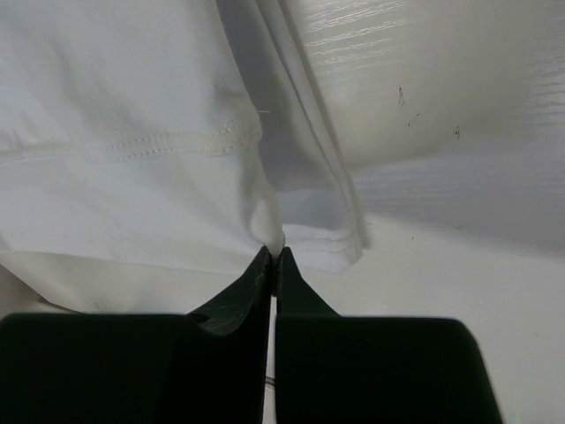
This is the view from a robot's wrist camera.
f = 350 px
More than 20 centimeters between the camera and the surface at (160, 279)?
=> Yes
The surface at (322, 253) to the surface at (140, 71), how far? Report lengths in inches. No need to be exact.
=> 5 inches
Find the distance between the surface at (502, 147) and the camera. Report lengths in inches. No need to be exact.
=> 5 inches
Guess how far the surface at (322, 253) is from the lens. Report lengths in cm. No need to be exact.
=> 18 centimeters
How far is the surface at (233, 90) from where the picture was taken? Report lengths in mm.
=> 125 millimeters
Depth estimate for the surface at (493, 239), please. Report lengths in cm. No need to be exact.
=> 14 centimeters
